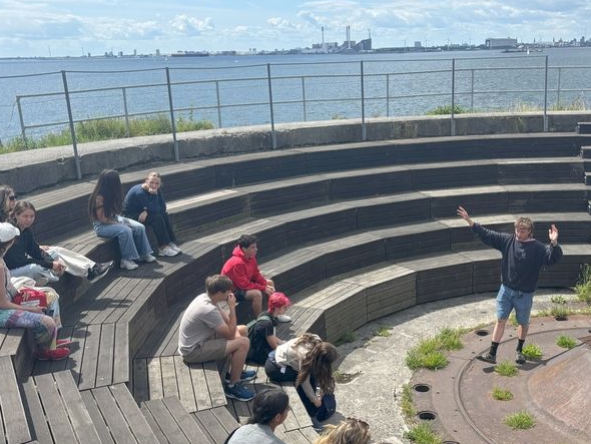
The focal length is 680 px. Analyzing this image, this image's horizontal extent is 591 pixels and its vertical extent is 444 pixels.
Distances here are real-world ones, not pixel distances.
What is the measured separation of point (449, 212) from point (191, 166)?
4737 mm

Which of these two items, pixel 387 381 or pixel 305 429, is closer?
pixel 305 429

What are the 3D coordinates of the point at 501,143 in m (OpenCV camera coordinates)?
(4.28, -1.62, 14.00)

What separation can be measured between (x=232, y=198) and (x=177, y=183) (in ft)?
3.40

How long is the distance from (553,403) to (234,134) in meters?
8.51

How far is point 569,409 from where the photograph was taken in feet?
23.0

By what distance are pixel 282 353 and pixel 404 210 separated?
19.3ft

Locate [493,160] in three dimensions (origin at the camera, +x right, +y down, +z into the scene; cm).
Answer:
(403, -124, 1370)

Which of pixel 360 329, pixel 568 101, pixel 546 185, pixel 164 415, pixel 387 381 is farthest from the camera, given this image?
pixel 568 101

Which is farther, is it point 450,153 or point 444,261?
point 450,153

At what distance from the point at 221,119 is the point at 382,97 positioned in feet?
11.6

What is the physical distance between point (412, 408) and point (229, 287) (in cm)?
252

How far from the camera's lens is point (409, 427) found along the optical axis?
7.22 meters

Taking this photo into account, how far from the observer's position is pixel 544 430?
22.5ft

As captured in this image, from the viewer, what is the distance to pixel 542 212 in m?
12.4

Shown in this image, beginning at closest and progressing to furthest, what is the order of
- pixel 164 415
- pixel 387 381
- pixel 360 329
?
pixel 164 415 < pixel 387 381 < pixel 360 329

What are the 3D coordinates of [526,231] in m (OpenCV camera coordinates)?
(2.83, 0.11, 8.18)

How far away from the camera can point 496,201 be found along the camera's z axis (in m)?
12.5

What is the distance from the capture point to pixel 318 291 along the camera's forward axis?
1014cm

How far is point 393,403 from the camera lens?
774 cm

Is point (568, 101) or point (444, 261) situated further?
point (568, 101)

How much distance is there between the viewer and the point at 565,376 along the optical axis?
7.43 meters

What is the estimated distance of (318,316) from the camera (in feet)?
29.7
